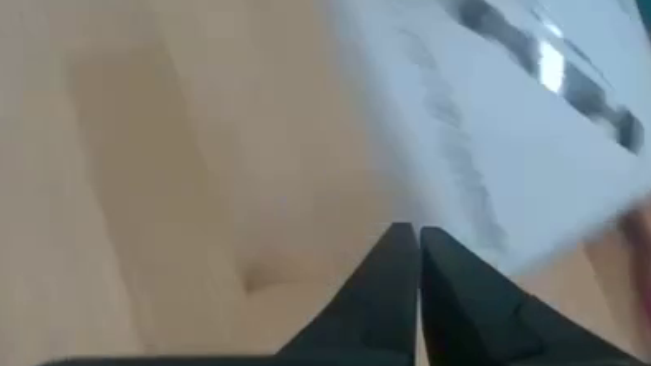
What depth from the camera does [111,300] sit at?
0.758 feet

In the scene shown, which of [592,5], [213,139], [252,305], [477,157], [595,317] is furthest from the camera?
[595,317]

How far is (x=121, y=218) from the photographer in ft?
0.80

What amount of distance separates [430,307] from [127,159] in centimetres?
20.3

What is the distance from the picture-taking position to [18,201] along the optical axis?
0.23 meters

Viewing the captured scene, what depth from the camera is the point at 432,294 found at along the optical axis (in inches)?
3.19

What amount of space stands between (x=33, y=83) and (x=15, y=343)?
0.11 m

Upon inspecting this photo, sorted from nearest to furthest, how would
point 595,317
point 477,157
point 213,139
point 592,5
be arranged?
point 477,157 → point 592,5 → point 213,139 → point 595,317

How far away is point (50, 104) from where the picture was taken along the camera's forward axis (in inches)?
9.85

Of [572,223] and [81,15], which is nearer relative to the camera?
[572,223]

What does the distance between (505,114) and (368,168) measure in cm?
15.4

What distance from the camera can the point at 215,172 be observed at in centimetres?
26.0

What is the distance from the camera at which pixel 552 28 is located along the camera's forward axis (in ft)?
0.47

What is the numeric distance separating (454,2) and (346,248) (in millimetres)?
156

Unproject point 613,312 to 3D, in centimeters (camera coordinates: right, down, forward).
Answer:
(16.5, 7.4, 29.4)

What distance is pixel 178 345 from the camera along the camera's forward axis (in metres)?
0.23

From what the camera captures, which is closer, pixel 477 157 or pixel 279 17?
pixel 477 157

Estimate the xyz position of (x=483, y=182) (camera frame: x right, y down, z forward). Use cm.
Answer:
(3.7, 0.0, 12.2)

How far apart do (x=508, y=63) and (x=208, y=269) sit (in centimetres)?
16.4

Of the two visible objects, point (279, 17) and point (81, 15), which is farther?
point (279, 17)

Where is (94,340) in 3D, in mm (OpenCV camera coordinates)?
(-93, 64, 225)

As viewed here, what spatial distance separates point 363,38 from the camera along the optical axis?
4.74 inches

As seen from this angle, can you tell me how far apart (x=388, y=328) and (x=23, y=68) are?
0.807 ft
